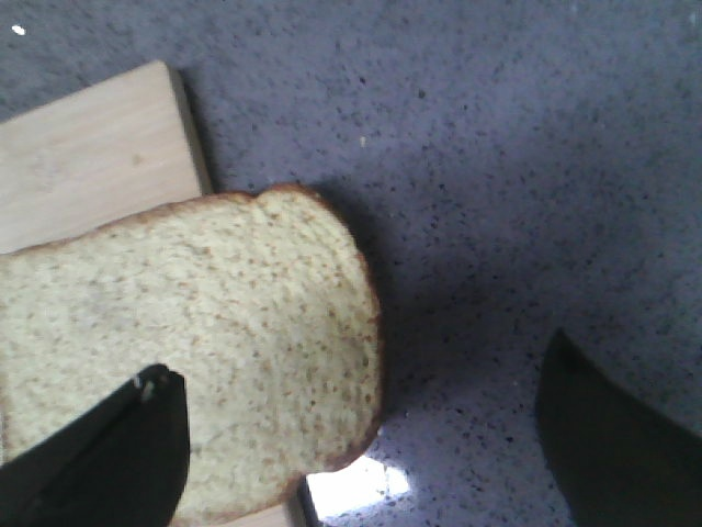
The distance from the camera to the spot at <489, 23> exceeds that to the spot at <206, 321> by 4.2 cm.
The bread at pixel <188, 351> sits 19.5 cm from the camera.
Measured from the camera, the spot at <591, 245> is 21.4 cm away.
